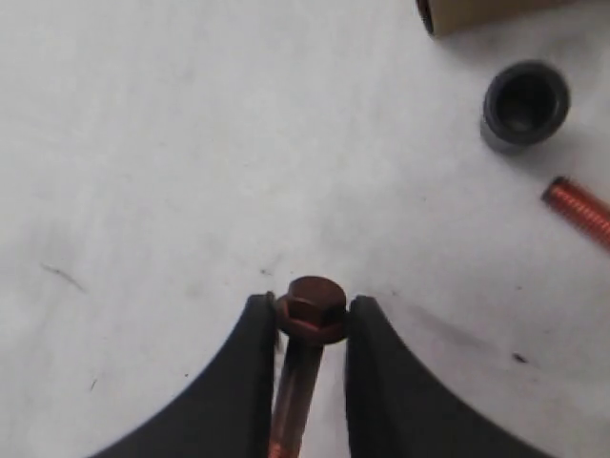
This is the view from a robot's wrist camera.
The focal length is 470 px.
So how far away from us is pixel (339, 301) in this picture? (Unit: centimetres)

11.0cm

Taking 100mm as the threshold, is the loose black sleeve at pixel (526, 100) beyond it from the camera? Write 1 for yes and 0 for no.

1

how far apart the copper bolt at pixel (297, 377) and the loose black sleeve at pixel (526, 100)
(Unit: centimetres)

11.0cm

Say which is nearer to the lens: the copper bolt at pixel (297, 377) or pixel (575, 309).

The copper bolt at pixel (297, 377)

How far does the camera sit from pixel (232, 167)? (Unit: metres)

0.183m

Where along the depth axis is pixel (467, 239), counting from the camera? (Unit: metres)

0.161m

